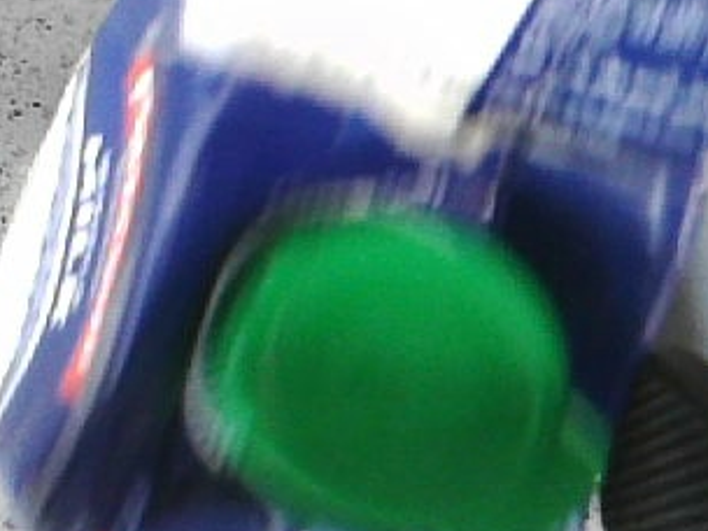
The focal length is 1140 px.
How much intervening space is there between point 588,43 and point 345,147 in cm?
2.6

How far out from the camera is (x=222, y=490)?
0.122m

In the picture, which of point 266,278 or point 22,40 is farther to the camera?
point 22,40

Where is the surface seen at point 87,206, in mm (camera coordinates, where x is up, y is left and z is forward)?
(6, 29, 123)

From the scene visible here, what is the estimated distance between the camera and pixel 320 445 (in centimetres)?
10.6

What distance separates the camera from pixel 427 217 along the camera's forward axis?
113 mm

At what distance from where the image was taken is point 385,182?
11.3 cm

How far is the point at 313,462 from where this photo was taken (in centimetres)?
10.5

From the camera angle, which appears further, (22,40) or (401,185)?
(22,40)

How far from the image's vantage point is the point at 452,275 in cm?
10.8

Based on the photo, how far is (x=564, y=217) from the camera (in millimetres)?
117

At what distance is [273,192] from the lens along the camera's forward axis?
0.112 metres

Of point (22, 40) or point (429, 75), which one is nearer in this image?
point (429, 75)

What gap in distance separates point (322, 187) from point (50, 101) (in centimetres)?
19.8

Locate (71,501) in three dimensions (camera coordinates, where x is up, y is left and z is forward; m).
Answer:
(-0.024, 0.029, 0.118)

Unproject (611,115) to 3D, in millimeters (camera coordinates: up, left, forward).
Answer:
(15, -25, 114)

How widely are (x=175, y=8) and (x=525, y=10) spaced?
0.035 metres

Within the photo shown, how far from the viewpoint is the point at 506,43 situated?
0.112m
